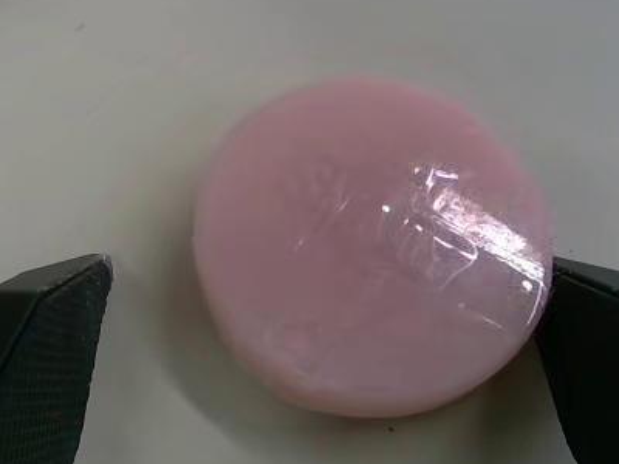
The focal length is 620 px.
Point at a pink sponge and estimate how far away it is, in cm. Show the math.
Location: (375, 246)
Edge pixels: (194, 247), (550, 247)
Apparent size = 550 - 194 = 356 px
True size ≈ 5.0 cm
Distance from the camera = focal length × true size / apparent size = 620 × 5.0 / 356 = 8.7 cm
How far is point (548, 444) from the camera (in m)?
0.090
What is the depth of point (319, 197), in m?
0.086
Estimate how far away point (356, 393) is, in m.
0.082
